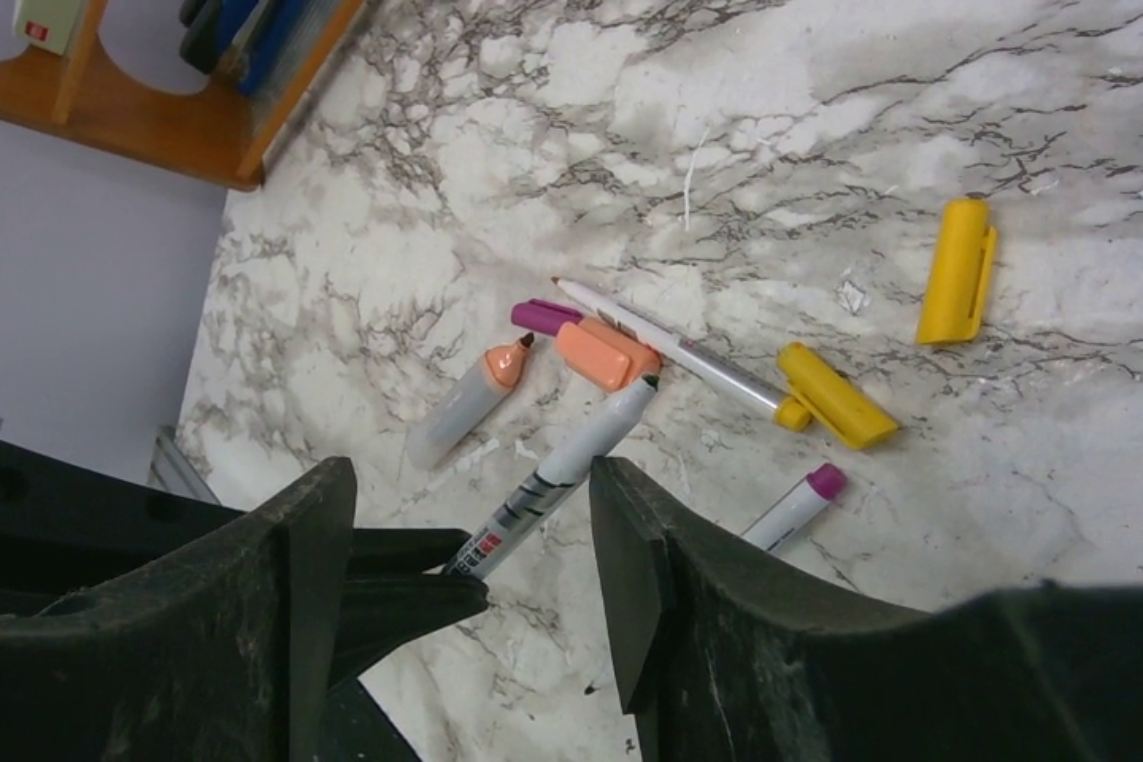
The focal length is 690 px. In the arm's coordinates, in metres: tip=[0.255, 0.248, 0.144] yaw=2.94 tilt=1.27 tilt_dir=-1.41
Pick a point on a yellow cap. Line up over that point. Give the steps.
Yellow cap: pixel (964, 250)
Spot straight below the gripper: (771, 494)
Error right in the picture ≈ 0.070 m
Error up in the picture ≈ 0.062 m
Picture right, in the arm's axes = (cos(yaw), sin(yaw)) = (cos(2.94), sin(2.94)) = (-0.980, 0.200)
Picture up, in the arm's axes = (-sin(yaw), cos(yaw)) = (-0.200, -0.980)
Move = error right · picture right + error up · picture up = 0.070 · (-0.980, 0.200) + 0.062 · (-0.200, -0.980) = (-0.081, -0.047) m
Goal = tip + move = (0.255, 0.248) + (-0.081, -0.047) = (0.174, 0.201) m
Distance to move = √((-0.081)² + (-0.047)²) = 0.094 m
Lined up before moving (within 0.02 m)? 0.094 ≥ 0.02, so no
